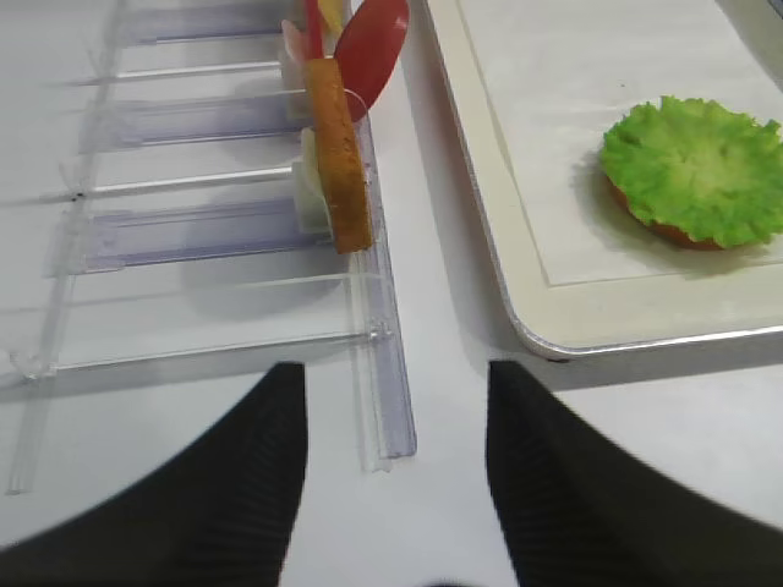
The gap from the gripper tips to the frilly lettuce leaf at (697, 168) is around 30.5 cm.
